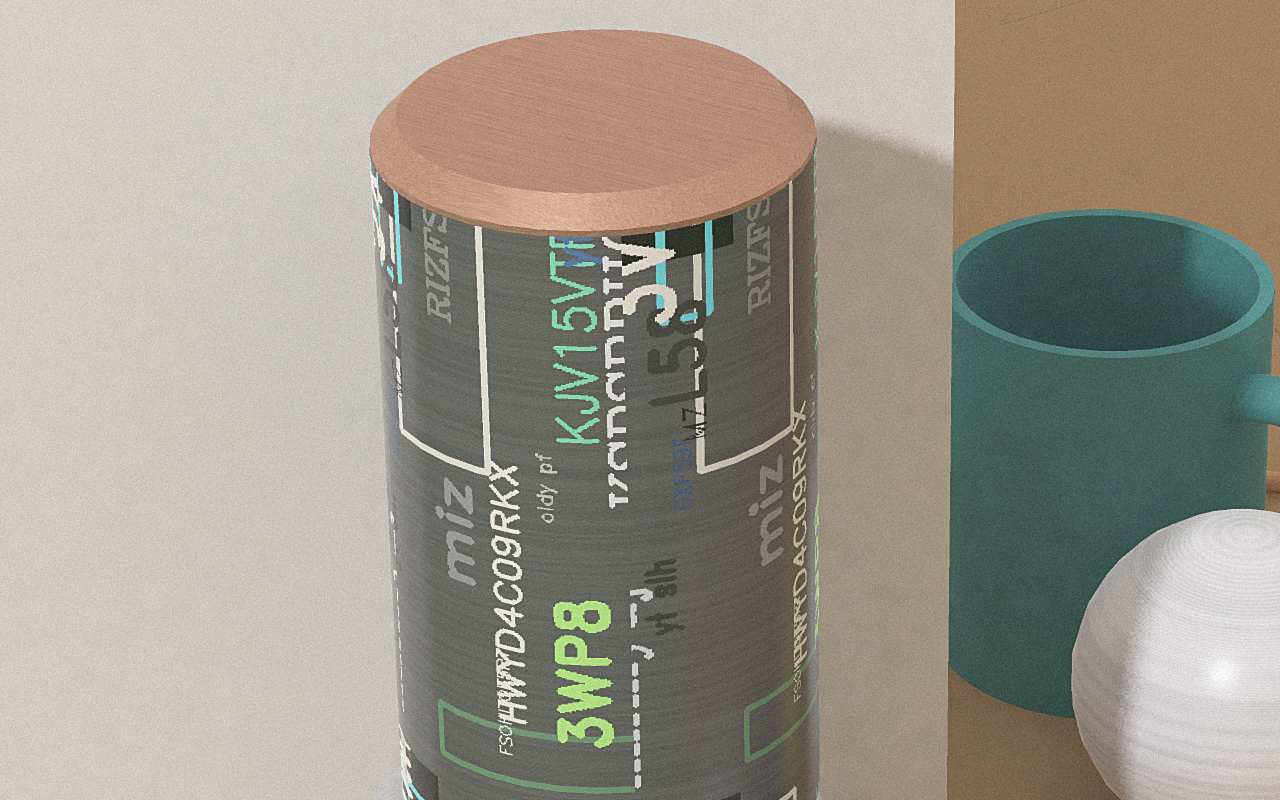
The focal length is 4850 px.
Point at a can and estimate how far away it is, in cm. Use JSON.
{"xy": [601, 421], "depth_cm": 70.1}
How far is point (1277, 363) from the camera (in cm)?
113.7
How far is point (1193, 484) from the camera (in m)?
0.977
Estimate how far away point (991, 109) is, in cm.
126.6
